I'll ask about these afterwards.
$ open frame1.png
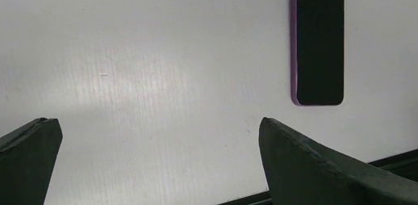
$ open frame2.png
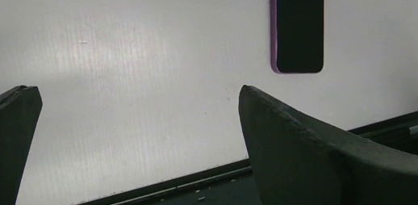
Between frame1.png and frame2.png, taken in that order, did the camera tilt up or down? Down.
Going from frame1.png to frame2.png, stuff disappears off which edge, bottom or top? Top.
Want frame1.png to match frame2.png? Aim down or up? Down.
